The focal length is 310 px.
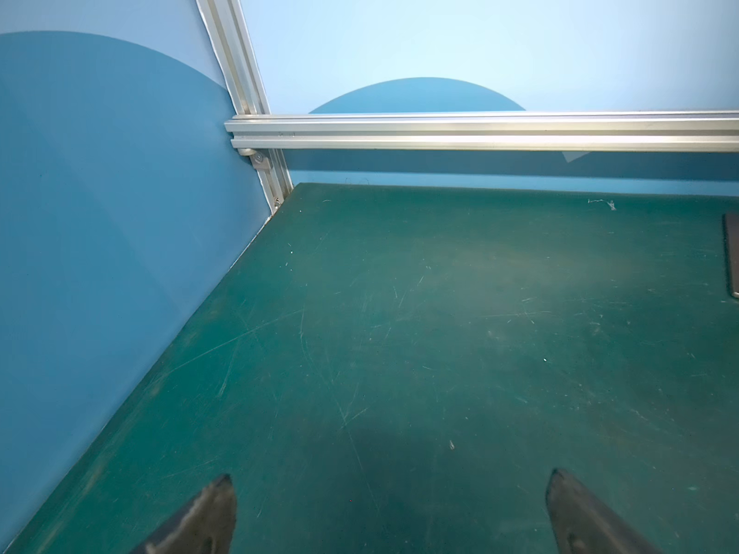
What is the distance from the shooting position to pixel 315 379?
240 millimetres

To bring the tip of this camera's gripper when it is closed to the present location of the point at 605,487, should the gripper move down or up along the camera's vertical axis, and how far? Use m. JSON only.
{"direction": "down", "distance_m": 0.057}

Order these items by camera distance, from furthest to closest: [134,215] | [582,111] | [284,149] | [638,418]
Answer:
1. [284,149]
2. [582,111]
3. [134,215]
4. [638,418]

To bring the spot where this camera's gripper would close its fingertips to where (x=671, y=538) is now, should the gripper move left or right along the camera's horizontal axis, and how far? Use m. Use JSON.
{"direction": "right", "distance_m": 0.153}

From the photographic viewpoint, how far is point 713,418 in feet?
0.589

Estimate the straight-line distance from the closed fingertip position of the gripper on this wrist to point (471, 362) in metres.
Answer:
0.159

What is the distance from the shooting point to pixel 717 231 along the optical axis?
11.75 inches

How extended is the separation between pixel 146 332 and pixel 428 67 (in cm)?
40.5

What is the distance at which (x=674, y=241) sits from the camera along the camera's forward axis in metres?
0.296

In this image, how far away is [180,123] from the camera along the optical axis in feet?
1.201

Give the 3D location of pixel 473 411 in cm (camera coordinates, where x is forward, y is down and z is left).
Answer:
(20.5, 8.8, -7.2)

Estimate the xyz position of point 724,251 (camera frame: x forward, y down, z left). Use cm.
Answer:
(27.8, -2.3, -34.4)

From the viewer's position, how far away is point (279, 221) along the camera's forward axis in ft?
1.347

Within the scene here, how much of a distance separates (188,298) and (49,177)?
145mm

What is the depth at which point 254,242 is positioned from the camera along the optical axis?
1.265ft

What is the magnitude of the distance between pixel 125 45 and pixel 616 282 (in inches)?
19.24

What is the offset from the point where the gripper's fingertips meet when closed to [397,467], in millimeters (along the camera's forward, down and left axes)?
(97, 56, -11)

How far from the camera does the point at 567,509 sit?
0.073 m

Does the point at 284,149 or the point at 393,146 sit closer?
the point at 393,146

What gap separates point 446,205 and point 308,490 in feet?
1.042

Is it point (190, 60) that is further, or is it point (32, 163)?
point (190, 60)

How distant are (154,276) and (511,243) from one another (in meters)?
0.373

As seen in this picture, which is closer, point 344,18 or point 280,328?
point 280,328

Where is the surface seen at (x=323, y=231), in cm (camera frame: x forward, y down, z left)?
(38.2, -4.9, 5.4)

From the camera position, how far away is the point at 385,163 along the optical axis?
1.458ft

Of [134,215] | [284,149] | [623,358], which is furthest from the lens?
[284,149]

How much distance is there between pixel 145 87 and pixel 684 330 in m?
0.521
